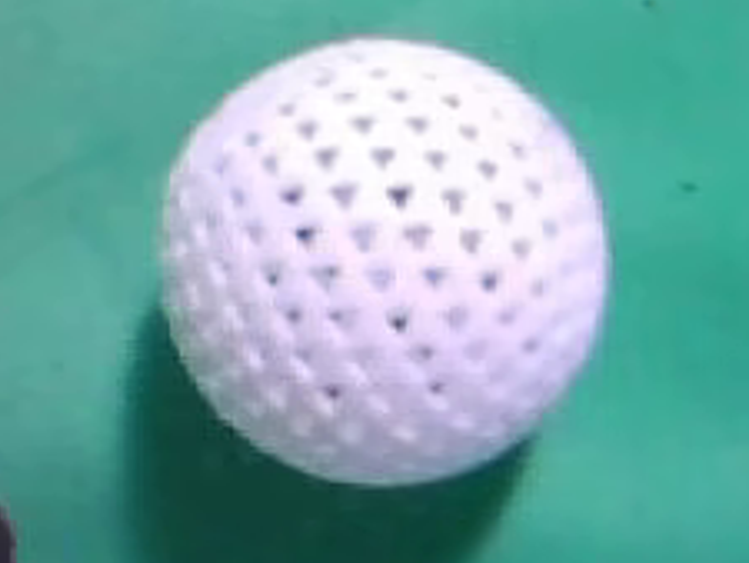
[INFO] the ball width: 38 mm.
